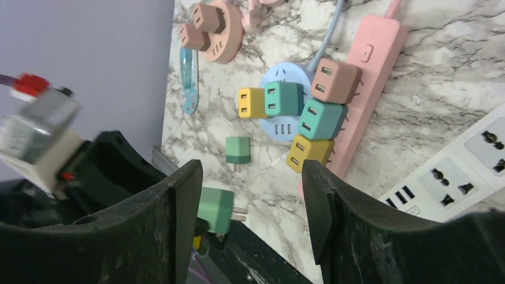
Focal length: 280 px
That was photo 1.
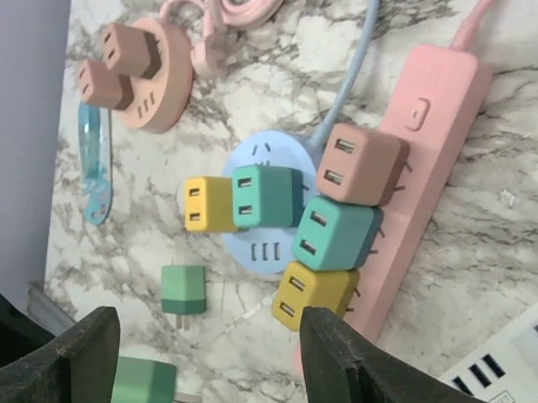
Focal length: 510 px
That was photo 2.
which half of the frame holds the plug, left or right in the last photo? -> right
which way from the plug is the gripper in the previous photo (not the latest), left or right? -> left
